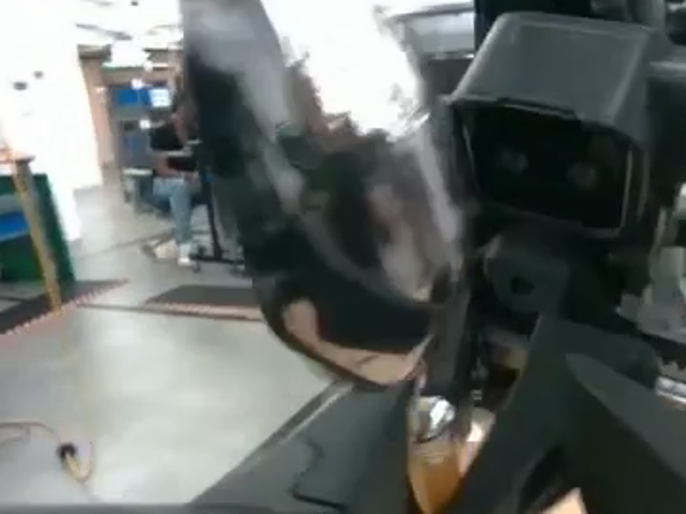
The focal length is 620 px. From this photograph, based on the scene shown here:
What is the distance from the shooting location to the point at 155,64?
222.51 inches

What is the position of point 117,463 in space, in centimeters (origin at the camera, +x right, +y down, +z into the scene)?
(-78.6, 73.2, 230.1)

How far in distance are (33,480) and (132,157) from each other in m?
3.931

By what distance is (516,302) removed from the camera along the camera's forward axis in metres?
0.175

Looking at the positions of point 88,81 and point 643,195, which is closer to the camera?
point 643,195

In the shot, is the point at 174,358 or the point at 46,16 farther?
the point at 46,16

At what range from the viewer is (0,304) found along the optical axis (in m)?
4.128

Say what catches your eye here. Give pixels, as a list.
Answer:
- silver bowl (318, 172)

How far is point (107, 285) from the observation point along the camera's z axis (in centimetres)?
454.8

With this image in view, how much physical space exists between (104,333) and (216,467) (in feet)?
5.633

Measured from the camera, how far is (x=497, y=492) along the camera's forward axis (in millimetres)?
145

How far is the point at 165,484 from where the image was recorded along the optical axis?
213.7cm

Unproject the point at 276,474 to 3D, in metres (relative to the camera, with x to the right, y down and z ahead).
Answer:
(-0.007, 0.022, 0.065)

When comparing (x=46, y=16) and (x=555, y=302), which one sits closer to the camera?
(x=555, y=302)

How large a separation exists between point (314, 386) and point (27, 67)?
3.859 m

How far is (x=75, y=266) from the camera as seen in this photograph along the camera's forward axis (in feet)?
16.617

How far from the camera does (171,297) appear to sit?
4181 millimetres

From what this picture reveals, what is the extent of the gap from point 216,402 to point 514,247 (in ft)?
8.654
